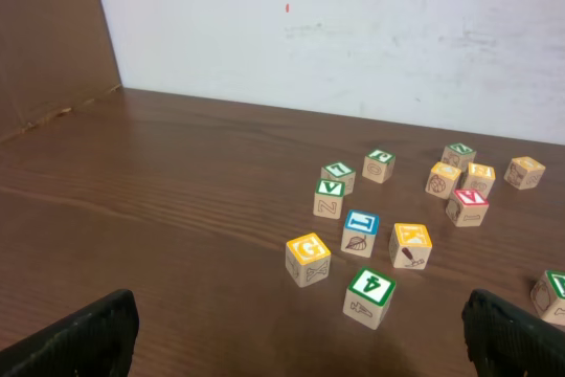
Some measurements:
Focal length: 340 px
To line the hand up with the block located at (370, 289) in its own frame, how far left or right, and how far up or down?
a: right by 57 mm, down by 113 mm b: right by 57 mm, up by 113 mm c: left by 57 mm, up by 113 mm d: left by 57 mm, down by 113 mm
a: right by 57 mm, down by 113 mm
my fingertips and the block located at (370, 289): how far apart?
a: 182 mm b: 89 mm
a: 182 mm
